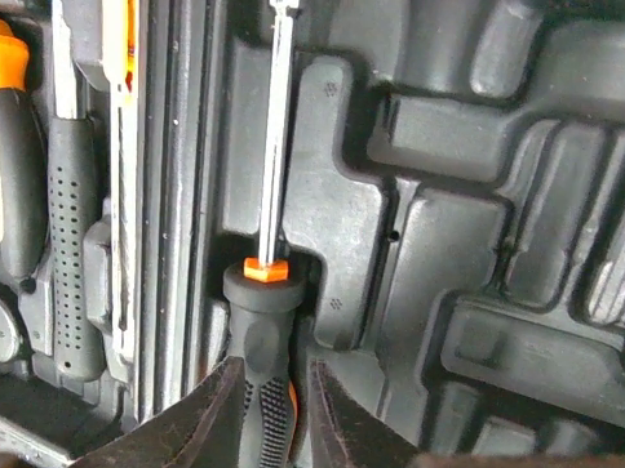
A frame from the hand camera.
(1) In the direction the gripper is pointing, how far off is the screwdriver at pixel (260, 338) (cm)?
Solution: About 0.9 centimetres
